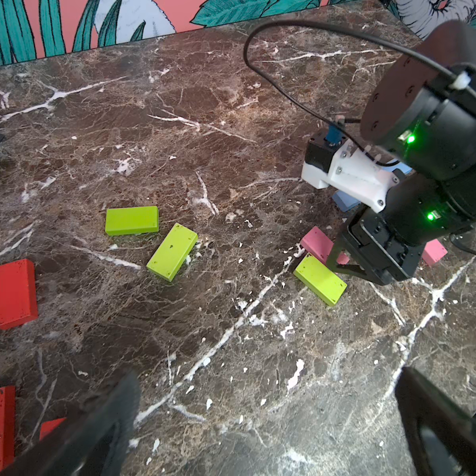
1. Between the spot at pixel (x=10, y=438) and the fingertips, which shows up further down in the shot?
The spot at pixel (x=10, y=438).
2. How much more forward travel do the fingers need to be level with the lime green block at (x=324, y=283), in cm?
19.9 cm.
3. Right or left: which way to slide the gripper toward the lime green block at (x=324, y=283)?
Right.
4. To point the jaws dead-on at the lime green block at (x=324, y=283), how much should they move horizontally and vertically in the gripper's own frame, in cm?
Right by 7.1 cm and down by 11.1 cm.
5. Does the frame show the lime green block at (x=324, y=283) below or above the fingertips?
Above.
